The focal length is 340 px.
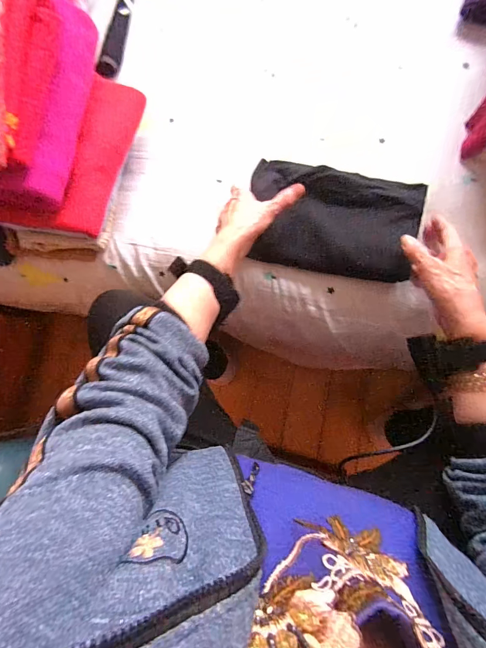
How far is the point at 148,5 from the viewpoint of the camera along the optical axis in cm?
63.3

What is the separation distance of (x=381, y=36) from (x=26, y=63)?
565mm

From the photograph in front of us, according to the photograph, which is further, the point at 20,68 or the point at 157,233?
the point at 157,233

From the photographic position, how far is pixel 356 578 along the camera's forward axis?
19.6 centimetres

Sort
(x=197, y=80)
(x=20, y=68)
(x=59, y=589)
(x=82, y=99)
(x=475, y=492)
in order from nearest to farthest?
(x=59, y=589) → (x=475, y=492) → (x=20, y=68) → (x=82, y=99) → (x=197, y=80)

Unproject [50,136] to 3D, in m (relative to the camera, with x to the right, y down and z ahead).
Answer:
(-0.258, -0.251, 0.452)

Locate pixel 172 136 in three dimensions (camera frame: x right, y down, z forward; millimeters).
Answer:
(-120, -320, 578)

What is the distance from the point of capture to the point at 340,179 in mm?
489

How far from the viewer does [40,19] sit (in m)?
0.409

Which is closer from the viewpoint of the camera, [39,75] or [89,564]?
[89,564]

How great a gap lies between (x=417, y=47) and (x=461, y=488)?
0.661 m

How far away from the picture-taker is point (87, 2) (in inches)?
22.23

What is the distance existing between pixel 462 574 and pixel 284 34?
32.92 inches

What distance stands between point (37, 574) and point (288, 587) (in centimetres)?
13.4

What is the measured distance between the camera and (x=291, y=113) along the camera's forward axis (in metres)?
0.569

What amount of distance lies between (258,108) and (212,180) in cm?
15.1

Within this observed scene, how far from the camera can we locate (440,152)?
0.504 metres

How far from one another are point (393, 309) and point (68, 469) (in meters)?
0.447

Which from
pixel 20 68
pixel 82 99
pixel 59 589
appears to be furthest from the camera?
pixel 82 99

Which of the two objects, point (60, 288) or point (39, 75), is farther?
point (60, 288)

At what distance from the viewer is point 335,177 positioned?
1.607 ft

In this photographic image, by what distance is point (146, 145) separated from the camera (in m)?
0.583

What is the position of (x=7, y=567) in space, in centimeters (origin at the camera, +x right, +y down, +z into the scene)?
(-11.1, 11.4, 16.2)
